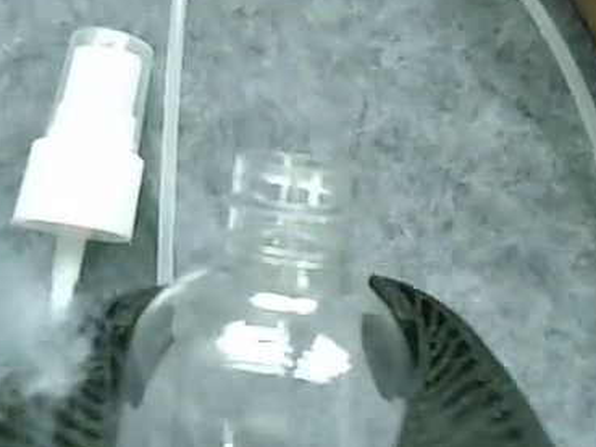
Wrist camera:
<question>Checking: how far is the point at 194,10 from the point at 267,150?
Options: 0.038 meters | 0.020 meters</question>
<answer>0.038 meters</answer>
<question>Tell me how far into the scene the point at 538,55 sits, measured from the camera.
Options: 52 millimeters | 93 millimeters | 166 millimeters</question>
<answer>166 millimeters</answer>
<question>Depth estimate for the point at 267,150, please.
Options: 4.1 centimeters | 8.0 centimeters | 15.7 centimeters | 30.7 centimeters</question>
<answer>15.7 centimeters</answer>
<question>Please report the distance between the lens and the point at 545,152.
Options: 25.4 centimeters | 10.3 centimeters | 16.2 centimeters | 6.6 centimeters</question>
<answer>16.2 centimeters</answer>
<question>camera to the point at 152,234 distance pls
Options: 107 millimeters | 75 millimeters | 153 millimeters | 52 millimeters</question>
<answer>153 millimeters</answer>
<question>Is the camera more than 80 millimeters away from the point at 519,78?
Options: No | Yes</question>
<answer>Yes</answer>
